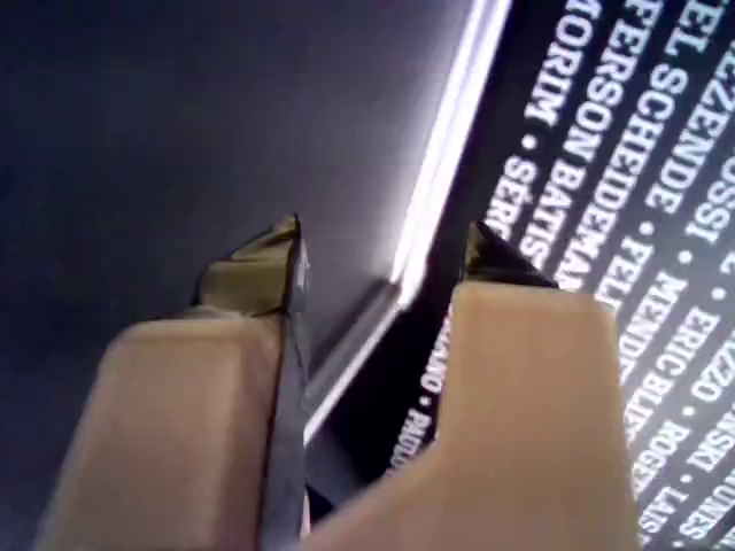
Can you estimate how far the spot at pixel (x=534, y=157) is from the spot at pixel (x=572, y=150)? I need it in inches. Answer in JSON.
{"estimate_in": 1.4}
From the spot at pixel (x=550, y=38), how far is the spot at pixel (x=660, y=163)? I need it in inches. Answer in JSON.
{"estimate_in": 5.8}
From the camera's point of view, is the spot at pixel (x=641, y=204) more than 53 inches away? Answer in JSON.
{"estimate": false}
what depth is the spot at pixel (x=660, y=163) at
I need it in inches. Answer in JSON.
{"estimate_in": 20.6}
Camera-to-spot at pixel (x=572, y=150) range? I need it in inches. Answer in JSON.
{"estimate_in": 21.7}
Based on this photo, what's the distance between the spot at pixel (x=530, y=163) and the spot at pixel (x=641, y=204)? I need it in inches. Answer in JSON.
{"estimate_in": 4.3}
